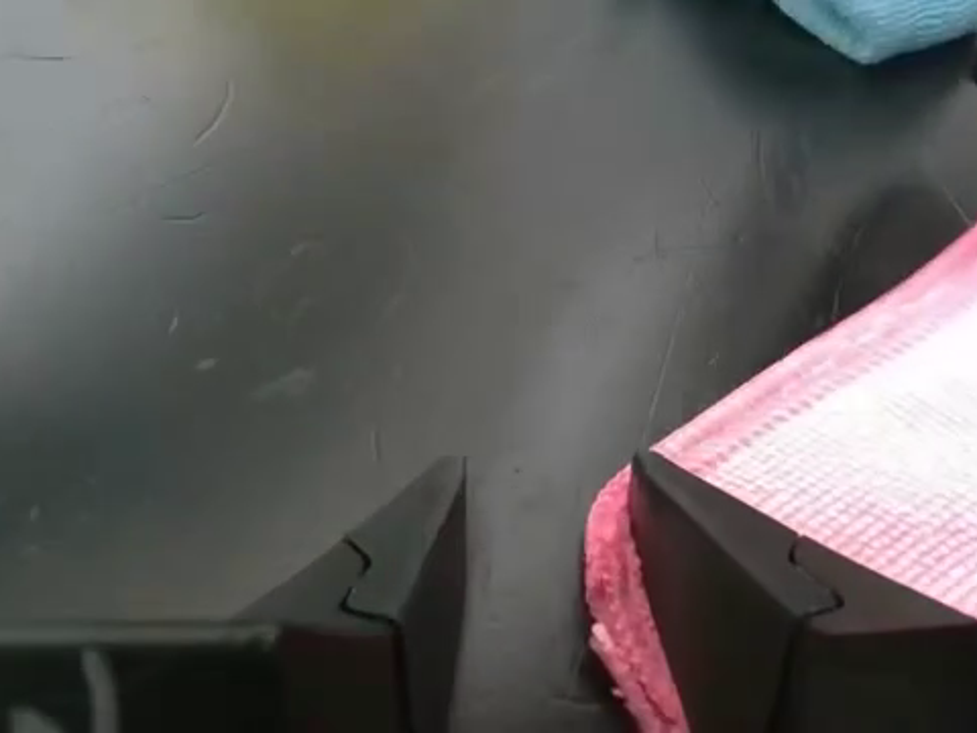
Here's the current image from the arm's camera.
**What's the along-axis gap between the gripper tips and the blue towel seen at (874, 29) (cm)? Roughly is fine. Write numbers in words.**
Nine centimetres.

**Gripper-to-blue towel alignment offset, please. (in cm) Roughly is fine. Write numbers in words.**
Right nine centimetres, then up eight centimetres.

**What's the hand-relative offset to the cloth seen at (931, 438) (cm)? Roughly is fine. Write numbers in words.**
Right six centimetres, then up one centimetre, then forward zero centimetres.

